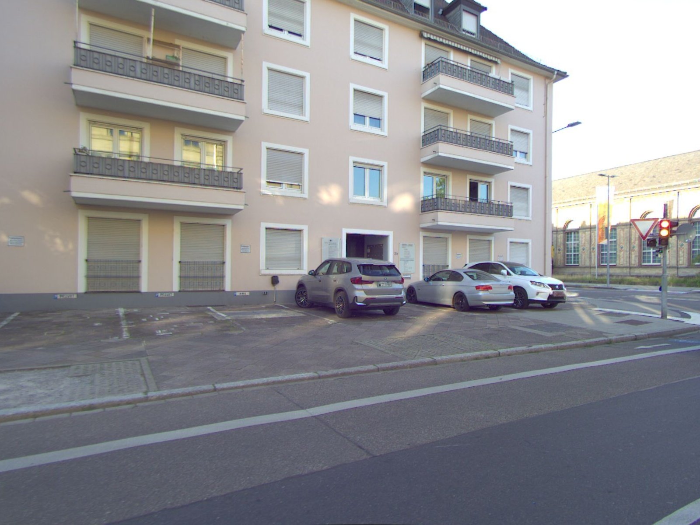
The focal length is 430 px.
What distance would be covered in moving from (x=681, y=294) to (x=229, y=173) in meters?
24.3

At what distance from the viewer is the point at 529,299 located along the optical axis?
1487 centimetres

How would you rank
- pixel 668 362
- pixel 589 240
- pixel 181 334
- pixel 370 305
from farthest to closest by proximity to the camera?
pixel 589 240, pixel 370 305, pixel 181 334, pixel 668 362

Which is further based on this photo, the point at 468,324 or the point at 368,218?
the point at 368,218

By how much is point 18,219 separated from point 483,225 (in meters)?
16.3

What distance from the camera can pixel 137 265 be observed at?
519 inches

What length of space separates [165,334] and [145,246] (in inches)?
218

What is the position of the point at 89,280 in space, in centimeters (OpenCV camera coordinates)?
(-742, 50, 1262)

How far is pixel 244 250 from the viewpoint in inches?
579

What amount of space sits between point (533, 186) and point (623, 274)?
2947cm

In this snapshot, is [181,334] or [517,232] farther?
[517,232]

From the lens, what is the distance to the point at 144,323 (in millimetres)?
9747

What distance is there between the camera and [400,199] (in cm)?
1774

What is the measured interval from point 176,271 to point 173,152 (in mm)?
3540

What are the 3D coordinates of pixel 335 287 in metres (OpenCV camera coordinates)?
(-0.39, 0.69, 12.14)

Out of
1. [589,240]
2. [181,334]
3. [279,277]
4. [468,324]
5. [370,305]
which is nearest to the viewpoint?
[181,334]

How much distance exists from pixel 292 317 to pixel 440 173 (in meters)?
11.0

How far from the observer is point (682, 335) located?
10212mm

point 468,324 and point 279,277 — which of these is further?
point 279,277

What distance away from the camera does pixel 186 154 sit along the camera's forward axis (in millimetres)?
14188

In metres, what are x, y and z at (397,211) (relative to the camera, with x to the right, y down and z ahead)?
(1.96, -2.00, 17.69)

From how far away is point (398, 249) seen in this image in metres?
17.7

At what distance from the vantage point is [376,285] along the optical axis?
11.5m
